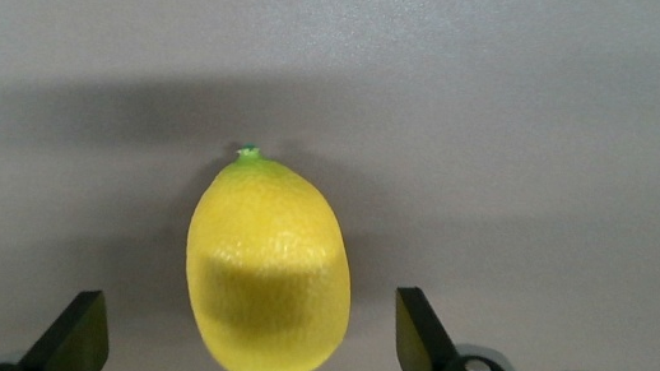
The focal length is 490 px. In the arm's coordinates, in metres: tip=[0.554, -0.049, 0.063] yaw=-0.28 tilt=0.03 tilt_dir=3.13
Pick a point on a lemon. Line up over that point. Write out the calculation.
Lemon: at (265, 255)
Where the gripper would land: (252, 294)
Gap right in the image ≈ 0.004 m
Gap up in the image ≈ 0.013 m
Image right, in the arm's axes = (cos(yaw), sin(yaw)) = (cos(-0.28), sin(-0.28)) = (0.961, -0.276)
Image up, in the arm's axes = (-sin(yaw), cos(yaw)) = (0.276, 0.961)
Move = gap right * image right + gap up * image up = 0.004 * (0.961, -0.276) + 0.013 * (0.276, 0.961) = (0.007, 0.011) m
New position = tip + move = (0.554, -0.049) + (0.007, 0.011) = (0.561, -0.038) m
Distance to move = sqrt(0.007^2 + 0.011^2) = 0.013 m
Lined up to begin with (within 0.02 m)? 0.013 < 0.02, so yes
